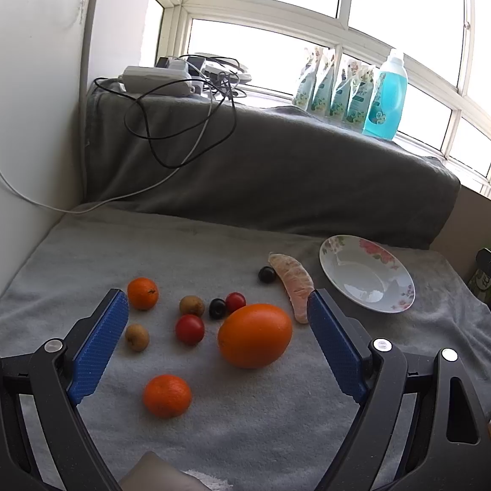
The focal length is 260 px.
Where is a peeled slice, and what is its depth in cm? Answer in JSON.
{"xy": [294, 280], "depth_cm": 33.3}
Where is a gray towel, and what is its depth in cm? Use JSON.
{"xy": [266, 440], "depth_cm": 16.5}
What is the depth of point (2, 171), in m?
0.227
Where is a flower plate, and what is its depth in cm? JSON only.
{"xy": [368, 273], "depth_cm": 38.5}
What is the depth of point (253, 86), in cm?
102.6
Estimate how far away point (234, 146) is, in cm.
41.4
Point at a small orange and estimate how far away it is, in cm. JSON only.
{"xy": [167, 396], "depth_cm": 17.2}
